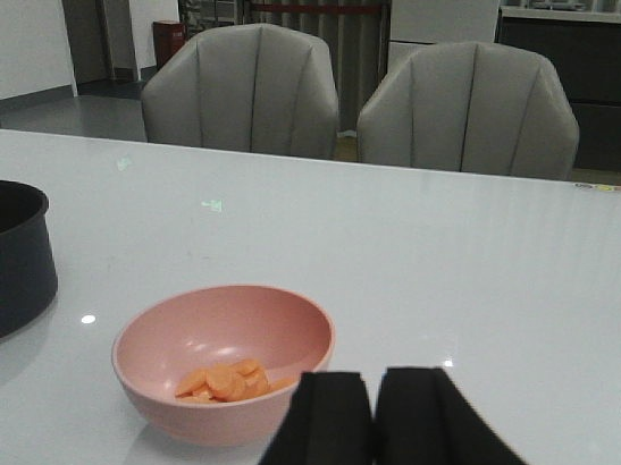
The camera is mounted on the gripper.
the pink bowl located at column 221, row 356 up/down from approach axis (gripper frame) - down 5.5 in
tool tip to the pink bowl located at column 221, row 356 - 12.3 in
